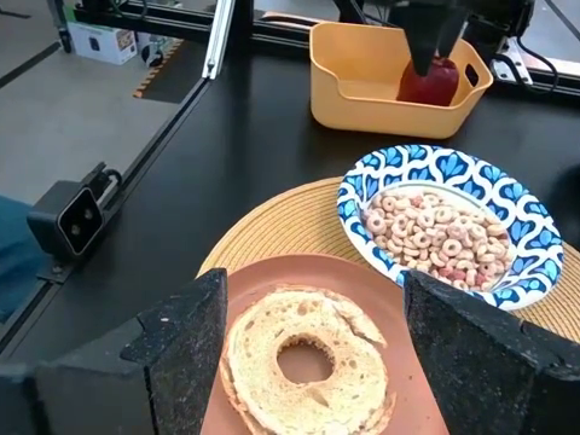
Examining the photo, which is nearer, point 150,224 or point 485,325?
point 485,325

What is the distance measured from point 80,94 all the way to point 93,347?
2371 mm

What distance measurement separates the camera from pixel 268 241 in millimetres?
346

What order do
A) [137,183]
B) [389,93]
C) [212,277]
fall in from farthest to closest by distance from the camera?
[389,93], [137,183], [212,277]

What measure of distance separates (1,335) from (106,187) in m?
0.149

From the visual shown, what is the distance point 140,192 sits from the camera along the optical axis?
38.0 centimetres

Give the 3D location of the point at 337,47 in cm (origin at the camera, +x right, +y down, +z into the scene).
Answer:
(6.2, -22.2, 51.2)

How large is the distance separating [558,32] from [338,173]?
3.841 m

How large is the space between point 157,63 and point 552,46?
290.1 cm

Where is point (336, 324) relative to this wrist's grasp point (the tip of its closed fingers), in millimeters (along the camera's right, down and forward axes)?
(23, 54, 160)

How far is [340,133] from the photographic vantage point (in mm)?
477

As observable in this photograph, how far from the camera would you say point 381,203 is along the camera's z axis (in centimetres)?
37.0

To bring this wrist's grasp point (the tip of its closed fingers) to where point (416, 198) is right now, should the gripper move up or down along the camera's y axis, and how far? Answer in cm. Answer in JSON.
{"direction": "up", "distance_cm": 3.7}

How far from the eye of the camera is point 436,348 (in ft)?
0.296

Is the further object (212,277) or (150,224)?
(150,224)

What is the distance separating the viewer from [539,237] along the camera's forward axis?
1.073 feet

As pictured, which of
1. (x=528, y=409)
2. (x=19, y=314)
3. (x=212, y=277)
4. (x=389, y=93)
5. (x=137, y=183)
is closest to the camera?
(x=528, y=409)

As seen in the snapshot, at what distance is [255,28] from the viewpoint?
2.097 feet

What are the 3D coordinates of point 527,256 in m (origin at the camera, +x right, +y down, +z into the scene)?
(0.195, 0.032, 0.323)

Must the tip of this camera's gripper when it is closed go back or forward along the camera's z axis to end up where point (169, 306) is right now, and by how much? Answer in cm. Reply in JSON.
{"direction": "back", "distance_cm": 2.9}

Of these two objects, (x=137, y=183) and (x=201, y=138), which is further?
(x=201, y=138)

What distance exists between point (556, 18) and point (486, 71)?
3.990 metres

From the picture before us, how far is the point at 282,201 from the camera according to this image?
38.2 cm

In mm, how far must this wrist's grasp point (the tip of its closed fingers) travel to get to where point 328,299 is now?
176

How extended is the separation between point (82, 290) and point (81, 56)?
2561mm

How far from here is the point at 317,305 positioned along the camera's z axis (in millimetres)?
277

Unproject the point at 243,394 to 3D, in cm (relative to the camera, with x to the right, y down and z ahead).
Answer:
(-2.8, 10.5, 23.1)
